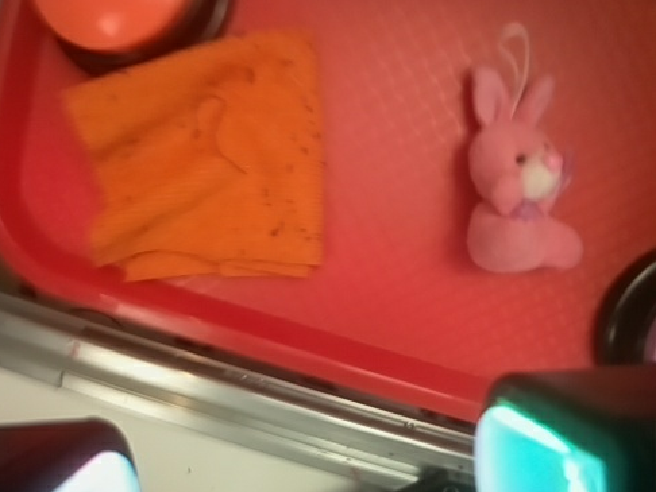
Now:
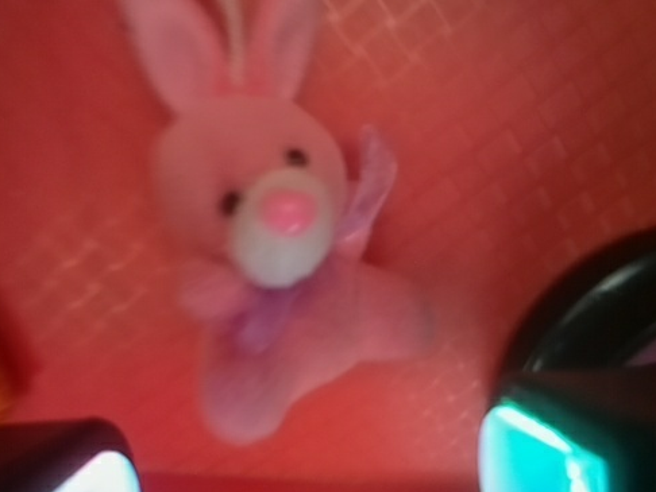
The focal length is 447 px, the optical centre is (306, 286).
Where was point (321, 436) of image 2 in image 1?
[487, 331]
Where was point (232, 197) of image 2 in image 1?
[525, 155]
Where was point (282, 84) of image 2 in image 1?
[535, 123]
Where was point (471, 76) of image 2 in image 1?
[609, 141]
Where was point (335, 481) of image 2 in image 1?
[485, 369]
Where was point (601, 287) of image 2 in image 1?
out of view
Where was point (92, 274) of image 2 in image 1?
[396, 199]
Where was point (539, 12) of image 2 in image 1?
[643, 120]
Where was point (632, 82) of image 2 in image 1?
out of view
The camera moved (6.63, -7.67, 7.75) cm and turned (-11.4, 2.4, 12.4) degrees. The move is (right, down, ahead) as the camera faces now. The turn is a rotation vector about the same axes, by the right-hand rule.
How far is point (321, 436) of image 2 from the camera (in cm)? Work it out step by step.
In image 1: (487, 331)
Lens distortion: small
Corrected for the turn = (487, 331) rotated by (11.4, -2.4, -12.4) degrees = (463, 205)
Shift in y = 205 − 436 = -231 px
Pixels from centre = 205 − 286 = -81 px
Depth = (focal length × move down − pixels from centre × move ahead) ÷ shift = (447 × (-7.67) − (-81) × 7.75) ÷ (-231) = (-3428.49 − (-627.75)) ÷ (-231) = -2800.74 ÷ (-231) = 12.1 cm
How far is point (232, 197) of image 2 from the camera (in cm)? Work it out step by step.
In image 1: (525, 155)
Lens distortion: small
Corrected for the turn = (525, 155) rotated by (11.4, -2.4, -12.4) degrees = (476, 8)
Shift in x = 476 − 232 = 244 px
Pixels from centre = 476 − 306 = 170 px
Depth = (focal length × move right − pixels from centre × move ahead) ÷ shift = (447 × 6.63 − 170 × 7.75) ÷ 244 = (2963.61 − 1317.5) ÷ 244 = 1646.11 ÷ 244 = 6.7 cm
